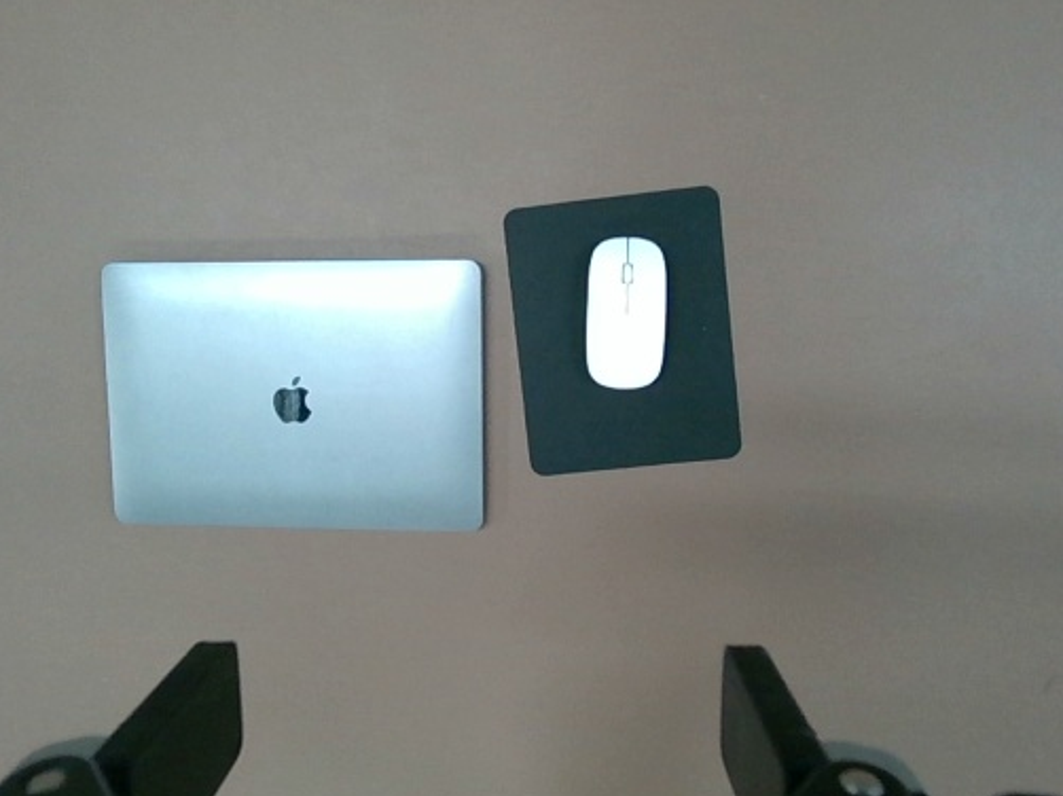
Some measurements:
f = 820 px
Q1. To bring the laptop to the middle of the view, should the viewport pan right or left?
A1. Left

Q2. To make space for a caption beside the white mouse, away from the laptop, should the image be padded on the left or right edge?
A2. Right

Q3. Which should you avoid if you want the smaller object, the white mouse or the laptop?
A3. The laptop

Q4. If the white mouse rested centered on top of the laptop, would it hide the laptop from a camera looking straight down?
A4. No

